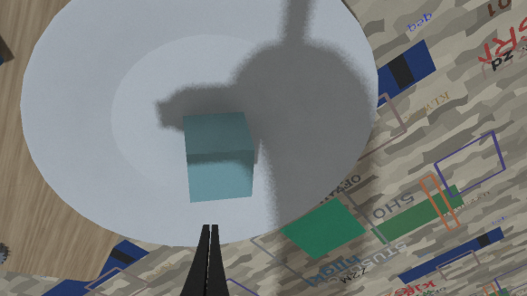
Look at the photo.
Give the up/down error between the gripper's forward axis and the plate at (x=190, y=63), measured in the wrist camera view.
Nudge it 5.3cm up.
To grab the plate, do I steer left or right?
That's left.
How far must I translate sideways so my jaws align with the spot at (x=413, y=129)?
Approximately 16.3cm right.
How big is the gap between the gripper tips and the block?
Distance is 7.4cm.
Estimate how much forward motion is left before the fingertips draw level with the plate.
About 10.4cm, forward only.
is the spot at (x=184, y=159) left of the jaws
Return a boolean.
True
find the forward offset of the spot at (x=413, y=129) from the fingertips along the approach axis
Close to 15.1cm.
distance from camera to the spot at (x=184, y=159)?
Approximately 29.6cm.
